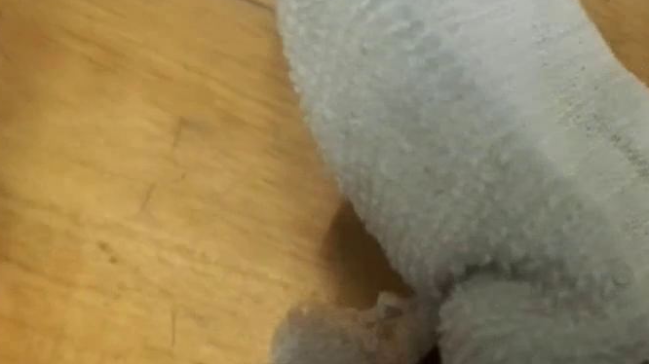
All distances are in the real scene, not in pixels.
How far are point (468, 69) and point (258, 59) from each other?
83 mm

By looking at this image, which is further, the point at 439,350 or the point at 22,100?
the point at 22,100

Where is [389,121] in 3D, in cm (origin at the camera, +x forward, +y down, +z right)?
(16.1, -1.3, 1.5)

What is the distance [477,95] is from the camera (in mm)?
156

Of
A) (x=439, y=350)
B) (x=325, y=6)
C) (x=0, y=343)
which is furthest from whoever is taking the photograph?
(x=0, y=343)

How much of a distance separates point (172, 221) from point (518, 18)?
12.5 cm

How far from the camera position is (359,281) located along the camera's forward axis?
227 mm

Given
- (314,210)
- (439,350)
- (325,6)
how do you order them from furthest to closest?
(314,210) > (325,6) > (439,350)

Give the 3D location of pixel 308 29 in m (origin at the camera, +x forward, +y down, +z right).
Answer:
(0.170, -0.035, -0.003)

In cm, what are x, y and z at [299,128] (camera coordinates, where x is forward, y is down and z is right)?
(22.3, -1.6, -0.7)

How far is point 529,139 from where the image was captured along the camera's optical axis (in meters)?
0.153

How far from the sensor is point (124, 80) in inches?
9.00

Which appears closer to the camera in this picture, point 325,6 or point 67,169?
point 325,6

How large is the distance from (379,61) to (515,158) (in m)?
0.037

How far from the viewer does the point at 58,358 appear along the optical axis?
0.245 meters

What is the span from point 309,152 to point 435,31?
7.4 centimetres

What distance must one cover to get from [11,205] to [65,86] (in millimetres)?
44

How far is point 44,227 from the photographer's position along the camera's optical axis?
0.784ft

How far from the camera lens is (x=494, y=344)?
0.411 ft

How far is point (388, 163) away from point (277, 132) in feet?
0.229

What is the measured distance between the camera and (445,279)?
15.2 cm

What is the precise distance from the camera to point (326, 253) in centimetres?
22.7

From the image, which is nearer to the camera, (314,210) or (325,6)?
(325,6)
